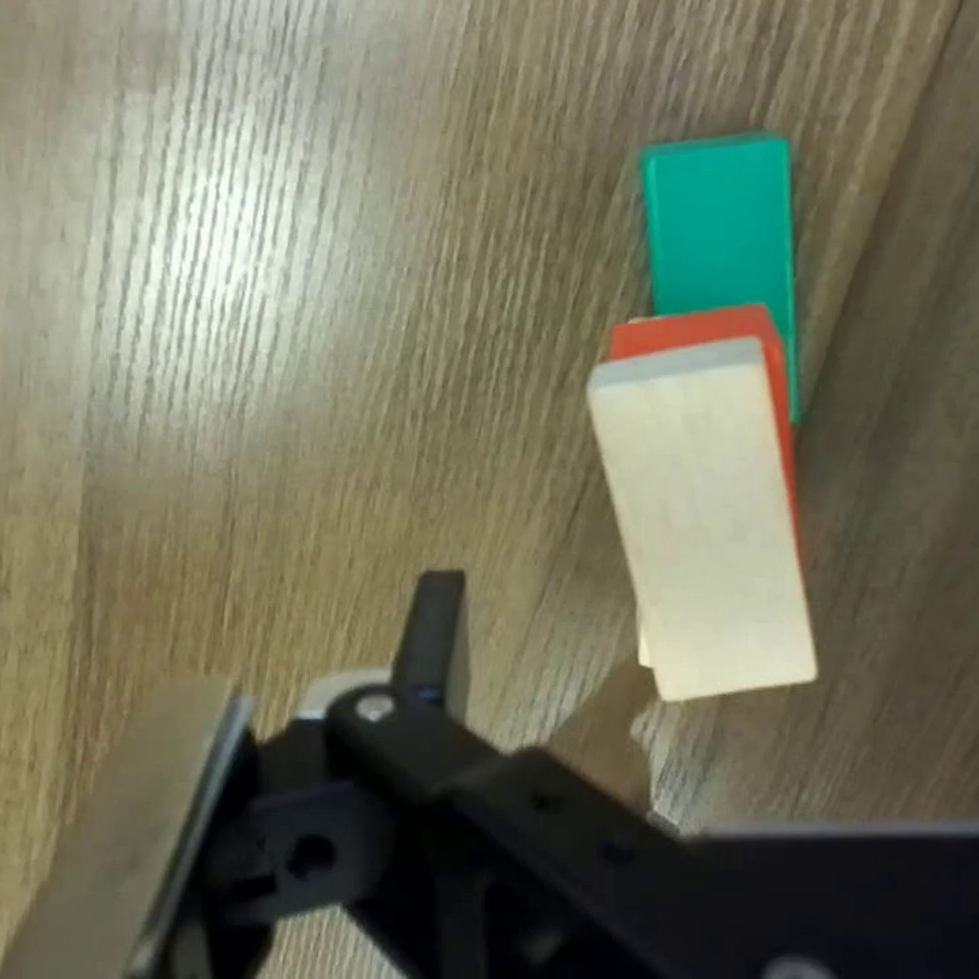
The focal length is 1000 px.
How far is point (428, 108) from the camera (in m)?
0.230
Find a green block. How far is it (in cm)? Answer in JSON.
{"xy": [713, 178], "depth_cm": 20.5}
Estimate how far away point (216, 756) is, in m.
0.103
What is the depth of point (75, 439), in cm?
26.6
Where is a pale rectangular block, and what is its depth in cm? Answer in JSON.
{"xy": [683, 412], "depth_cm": 16.2}
